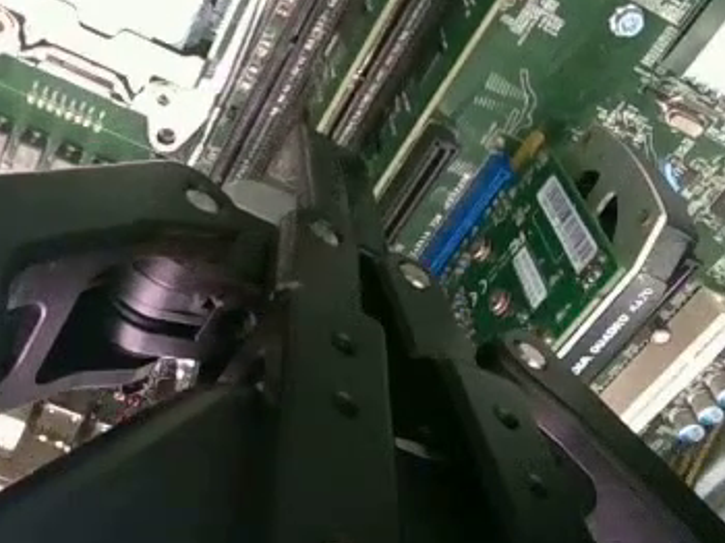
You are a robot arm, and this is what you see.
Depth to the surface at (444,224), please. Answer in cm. Roughly 24.4 cm.
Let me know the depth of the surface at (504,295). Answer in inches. That's 8.1 in.
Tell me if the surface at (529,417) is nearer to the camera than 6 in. yes
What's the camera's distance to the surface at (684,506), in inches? It's 4.4 in away.
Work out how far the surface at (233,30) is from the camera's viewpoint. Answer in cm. Its depth is about 20.4 cm.
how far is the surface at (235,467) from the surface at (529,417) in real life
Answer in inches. It comes to 1.6 in.
